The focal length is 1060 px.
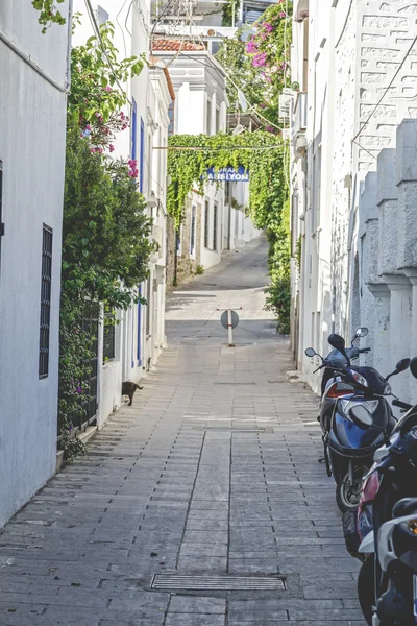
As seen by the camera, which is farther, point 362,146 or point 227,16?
point 227,16

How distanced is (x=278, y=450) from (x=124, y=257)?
3006 mm

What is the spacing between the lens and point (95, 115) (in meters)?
13.1

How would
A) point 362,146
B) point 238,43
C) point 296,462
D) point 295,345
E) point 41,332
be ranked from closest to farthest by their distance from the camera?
1. point 41,332
2. point 296,462
3. point 362,146
4. point 295,345
5. point 238,43

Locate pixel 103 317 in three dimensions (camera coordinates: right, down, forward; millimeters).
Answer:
(-1382, 62, 13961)

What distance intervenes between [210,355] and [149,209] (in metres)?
4.47

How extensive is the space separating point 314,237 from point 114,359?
6.27m

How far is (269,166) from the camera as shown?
107 feet

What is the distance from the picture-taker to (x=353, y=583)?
21.8ft

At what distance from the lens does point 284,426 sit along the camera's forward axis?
1533cm

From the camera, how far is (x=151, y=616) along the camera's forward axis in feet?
19.7

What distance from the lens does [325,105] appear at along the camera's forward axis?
1894cm

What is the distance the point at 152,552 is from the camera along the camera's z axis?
7523mm

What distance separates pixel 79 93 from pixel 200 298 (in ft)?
94.9

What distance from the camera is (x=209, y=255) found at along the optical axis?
2069 inches

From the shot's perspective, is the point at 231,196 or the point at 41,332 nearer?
the point at 41,332

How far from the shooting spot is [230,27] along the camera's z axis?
56062 mm

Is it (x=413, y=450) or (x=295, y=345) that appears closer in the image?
(x=413, y=450)

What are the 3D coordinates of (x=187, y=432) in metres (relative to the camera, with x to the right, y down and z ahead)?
(-0.29, 1.64, 14.56)

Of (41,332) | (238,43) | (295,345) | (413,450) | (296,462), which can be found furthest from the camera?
(238,43)

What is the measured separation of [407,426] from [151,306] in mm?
22146

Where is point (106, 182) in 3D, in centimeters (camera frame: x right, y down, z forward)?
(-113, -146, 1180)

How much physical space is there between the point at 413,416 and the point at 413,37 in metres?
11.5
